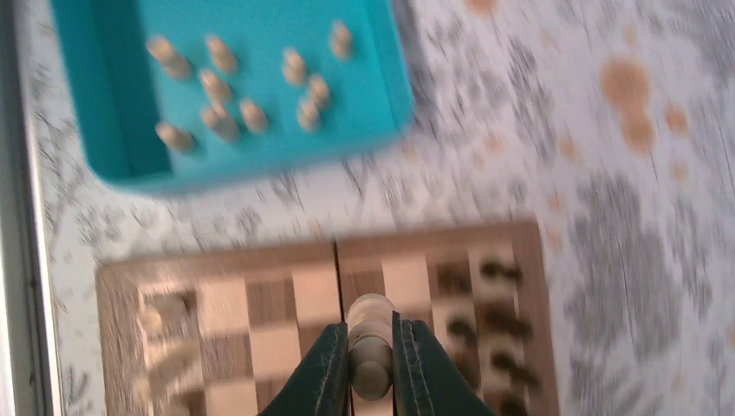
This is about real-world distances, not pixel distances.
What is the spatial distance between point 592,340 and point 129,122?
1.233 feet

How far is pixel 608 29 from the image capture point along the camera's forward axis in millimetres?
308

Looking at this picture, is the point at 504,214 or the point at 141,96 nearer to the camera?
the point at 141,96

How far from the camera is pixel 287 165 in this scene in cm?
24.1

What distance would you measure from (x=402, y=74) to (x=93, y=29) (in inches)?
7.90

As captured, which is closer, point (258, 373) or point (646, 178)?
point (258, 373)

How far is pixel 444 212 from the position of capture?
0.279 m

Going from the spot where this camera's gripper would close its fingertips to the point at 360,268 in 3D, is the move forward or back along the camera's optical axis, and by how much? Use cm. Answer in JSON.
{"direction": "forward", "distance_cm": 14.7}

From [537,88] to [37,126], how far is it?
1.179 feet

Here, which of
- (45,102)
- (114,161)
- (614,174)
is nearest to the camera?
(114,161)

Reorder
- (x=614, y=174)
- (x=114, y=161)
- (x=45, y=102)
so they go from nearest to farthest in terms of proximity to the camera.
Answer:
(x=114, y=161), (x=45, y=102), (x=614, y=174)

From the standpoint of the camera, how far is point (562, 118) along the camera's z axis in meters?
0.297

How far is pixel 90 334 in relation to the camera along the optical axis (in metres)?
0.240

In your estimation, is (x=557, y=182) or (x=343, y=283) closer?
(x=343, y=283)

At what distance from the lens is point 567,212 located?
0.962ft

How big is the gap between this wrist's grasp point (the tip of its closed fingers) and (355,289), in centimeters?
14.7

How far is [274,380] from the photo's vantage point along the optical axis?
23.1 centimetres

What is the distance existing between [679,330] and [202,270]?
371 mm

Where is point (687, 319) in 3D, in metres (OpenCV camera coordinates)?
(0.263, 0.089, 0.304)

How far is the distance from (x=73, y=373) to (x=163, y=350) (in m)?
0.071

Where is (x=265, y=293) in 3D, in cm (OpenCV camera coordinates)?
(-6.5, 5.1, 23.3)

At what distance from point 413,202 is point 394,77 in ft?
0.290

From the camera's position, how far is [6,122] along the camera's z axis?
0.242 meters

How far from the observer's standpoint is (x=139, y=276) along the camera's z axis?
0.224 metres

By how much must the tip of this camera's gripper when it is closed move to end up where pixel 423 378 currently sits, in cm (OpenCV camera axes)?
(0.7, -0.6, -3.3)

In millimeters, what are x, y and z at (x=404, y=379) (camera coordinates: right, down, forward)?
(6, 29, 63)

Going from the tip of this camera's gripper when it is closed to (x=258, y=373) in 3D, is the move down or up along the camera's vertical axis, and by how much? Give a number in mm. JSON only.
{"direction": "down", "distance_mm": 66}
